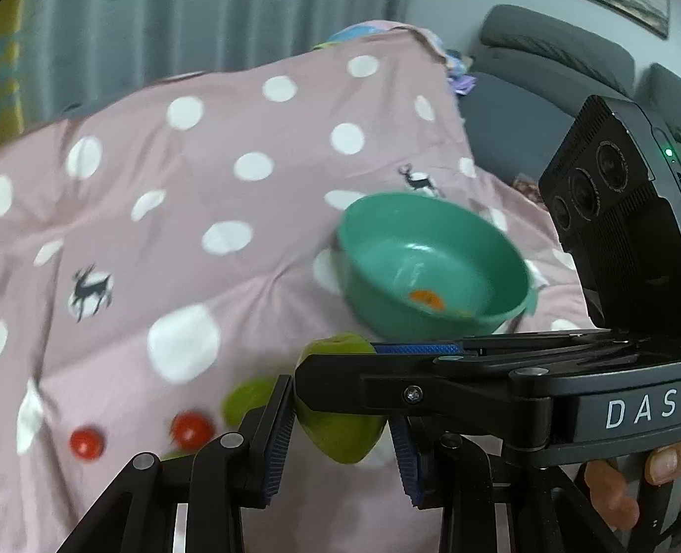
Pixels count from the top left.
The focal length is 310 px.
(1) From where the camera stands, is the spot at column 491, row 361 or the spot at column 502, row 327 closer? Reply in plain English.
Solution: The spot at column 491, row 361, by the look of it.
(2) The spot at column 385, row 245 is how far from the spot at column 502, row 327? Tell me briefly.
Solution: ~172 millimeters
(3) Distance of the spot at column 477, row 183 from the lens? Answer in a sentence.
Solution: The camera is 640 millimeters from the spot at column 477, row 183.
